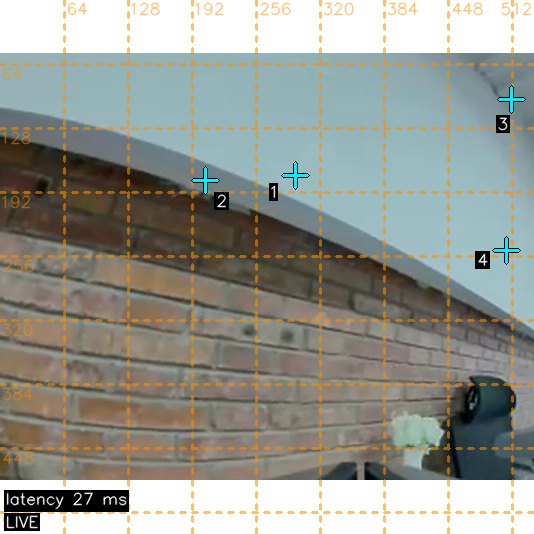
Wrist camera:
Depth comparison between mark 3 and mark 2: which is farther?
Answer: Mark 3.
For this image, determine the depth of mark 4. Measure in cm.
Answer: 81.5 cm.
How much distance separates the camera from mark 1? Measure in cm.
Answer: 48.6 cm.
